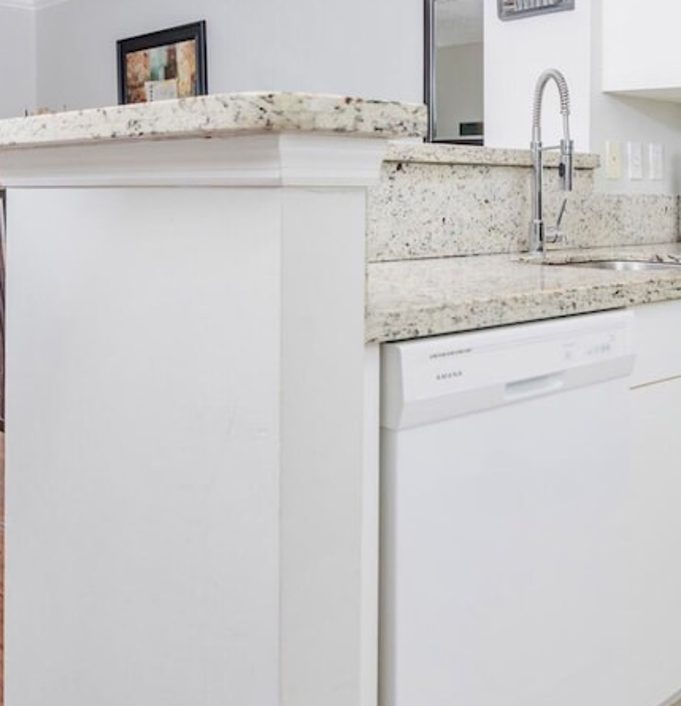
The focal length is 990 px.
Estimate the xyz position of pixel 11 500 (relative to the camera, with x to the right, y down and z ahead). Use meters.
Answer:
(-0.51, 0.23, 1.54)

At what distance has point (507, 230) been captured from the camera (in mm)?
2331

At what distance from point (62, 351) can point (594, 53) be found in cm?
176

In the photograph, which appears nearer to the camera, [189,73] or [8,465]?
[8,465]

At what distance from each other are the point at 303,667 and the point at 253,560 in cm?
12

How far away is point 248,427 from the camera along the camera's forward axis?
3.39 ft

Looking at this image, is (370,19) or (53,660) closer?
(53,660)

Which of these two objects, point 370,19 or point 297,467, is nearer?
point 297,467

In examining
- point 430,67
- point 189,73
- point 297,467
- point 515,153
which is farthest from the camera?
point 189,73

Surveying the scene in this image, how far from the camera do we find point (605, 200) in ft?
8.70

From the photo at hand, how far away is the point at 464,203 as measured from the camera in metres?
2.21

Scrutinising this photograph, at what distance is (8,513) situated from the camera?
1.54 meters

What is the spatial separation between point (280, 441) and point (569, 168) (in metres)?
1.44

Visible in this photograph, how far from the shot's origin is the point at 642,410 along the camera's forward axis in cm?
163

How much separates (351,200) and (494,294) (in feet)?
1.16

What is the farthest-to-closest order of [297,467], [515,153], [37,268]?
[515,153], [37,268], [297,467]

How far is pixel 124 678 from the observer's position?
1.28 meters

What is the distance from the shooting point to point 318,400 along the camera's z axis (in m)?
1.02

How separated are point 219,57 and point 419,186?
14.5ft

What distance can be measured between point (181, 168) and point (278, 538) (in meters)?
0.41

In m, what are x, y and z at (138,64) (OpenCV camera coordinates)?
(-1.36, -1.96, 6.78)

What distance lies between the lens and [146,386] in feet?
3.94

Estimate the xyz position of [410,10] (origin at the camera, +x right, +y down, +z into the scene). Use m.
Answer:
(0.36, -1.74, 5.06)
